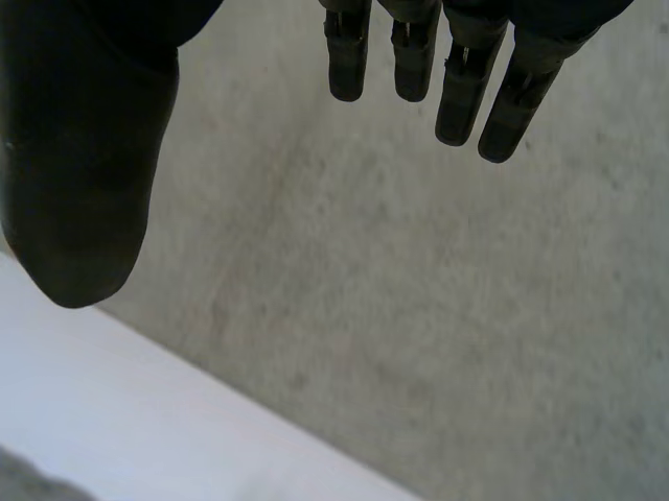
I'd like the distance from the camera to the point at (x=372, y=58). (in mm)
Answer:
about 700 millimetres
Compute the depth of the point at (x=185, y=216) in camera coordinates. (in mm)
Answer:
about 752 millimetres
Estimate, in the real 3D scene, the distance from the point at (x=256, y=234) to the point at (x=185, y=216). (in mm)
Answer:
about 140 millimetres
How far does the camera sit from the point at (x=256, y=234) (mm)?
Answer:
about 730 millimetres
